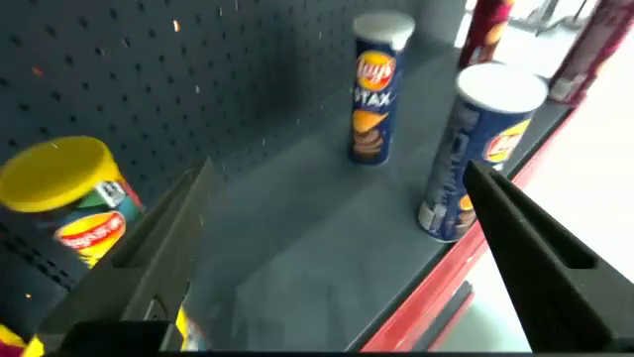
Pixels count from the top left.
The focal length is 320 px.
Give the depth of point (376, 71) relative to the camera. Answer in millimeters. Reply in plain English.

Relative to the camera, point (376, 71) sits at a depth of 392 mm.

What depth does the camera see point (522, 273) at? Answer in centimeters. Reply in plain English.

The z-distance from the camera to point (522, 273) is 8.9 cm.

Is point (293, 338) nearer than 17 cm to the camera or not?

No.

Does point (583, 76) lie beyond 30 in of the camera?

No.

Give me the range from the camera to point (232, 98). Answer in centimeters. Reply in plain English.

From where the picture was taken, point (232, 98) is about 44.2 cm away.

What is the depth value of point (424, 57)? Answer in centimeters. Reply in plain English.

Point (424, 57) is at a depth of 74.0 cm.

